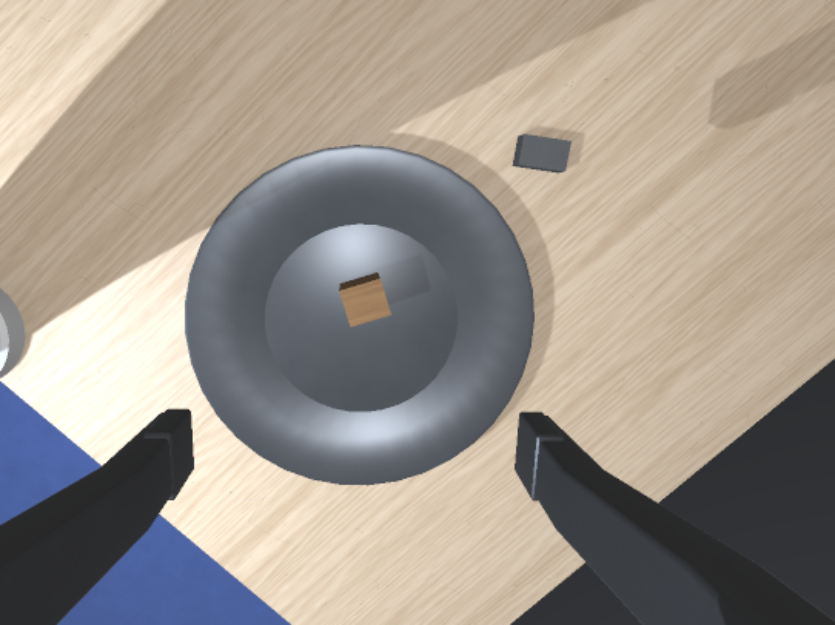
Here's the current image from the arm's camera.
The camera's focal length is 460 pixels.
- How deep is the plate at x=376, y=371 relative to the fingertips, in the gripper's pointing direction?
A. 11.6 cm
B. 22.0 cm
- B. 22.0 cm
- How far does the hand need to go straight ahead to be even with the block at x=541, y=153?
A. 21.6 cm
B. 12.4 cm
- A. 21.6 cm
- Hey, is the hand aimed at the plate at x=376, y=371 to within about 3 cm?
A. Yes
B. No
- B. No
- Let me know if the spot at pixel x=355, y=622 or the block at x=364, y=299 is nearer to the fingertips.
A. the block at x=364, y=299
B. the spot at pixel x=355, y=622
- A. the block at x=364, y=299
